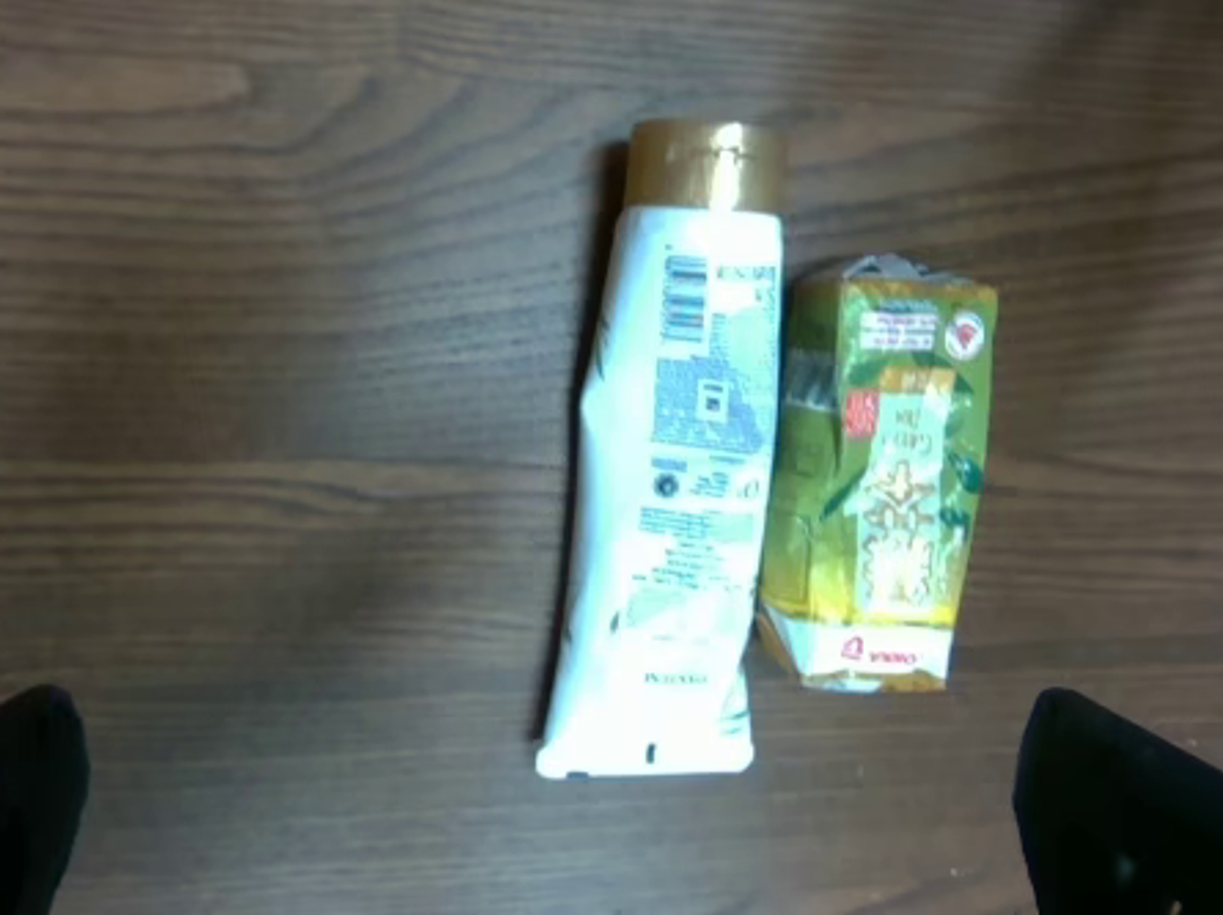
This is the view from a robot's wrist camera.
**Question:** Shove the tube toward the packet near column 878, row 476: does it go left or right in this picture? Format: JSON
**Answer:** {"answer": "right"}

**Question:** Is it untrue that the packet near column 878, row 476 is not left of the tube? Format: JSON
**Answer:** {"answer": "no"}

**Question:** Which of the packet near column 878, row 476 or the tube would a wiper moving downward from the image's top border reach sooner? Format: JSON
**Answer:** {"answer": "the packet"}

